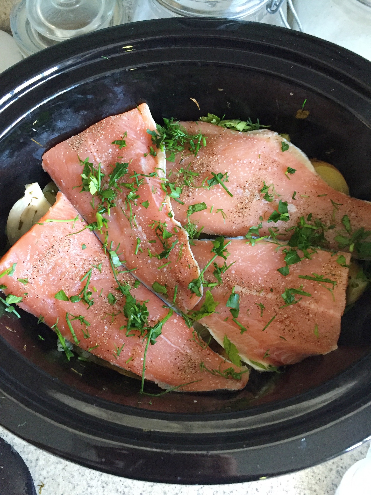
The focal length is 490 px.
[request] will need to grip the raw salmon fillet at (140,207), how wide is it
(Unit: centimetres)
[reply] Approximately 6.9 cm.
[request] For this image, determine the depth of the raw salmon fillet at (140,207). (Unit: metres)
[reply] It's 0.373 m away.
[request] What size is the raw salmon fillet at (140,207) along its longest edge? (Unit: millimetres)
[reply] Approximately 160 mm.
